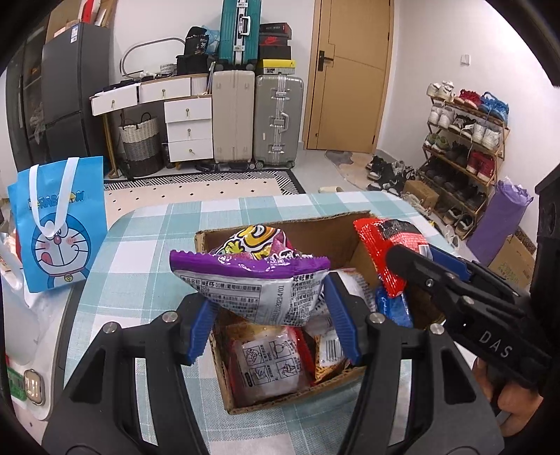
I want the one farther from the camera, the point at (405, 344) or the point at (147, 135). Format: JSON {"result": "point at (147, 135)"}
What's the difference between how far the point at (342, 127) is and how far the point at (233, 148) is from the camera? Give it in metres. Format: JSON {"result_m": 1.02}
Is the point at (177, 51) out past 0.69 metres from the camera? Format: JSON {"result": true}
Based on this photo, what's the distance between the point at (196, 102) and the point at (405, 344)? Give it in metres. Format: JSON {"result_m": 2.04}
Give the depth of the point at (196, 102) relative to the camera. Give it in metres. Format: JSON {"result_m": 1.62}
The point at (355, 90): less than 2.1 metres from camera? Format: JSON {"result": false}
